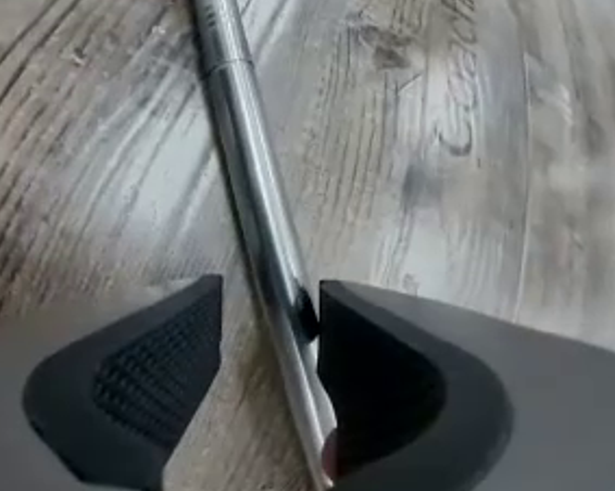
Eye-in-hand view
How far from the camera would you say the spot at pixel x=220, y=207 is?
0.127 m
Along the viewing direction, how far away is the spot at pixel x=374, y=179?
0.155 m
If I'm looking through this camera, how far away is the spot at pixel x=553, y=246?
0.214 m
please estimate depth for the spot at pixel x=14, y=259
0.097 m
camera distance: the spot at pixel x=540, y=198 less than the spot at pixel x=331, y=194? Reply YES or NO.
NO
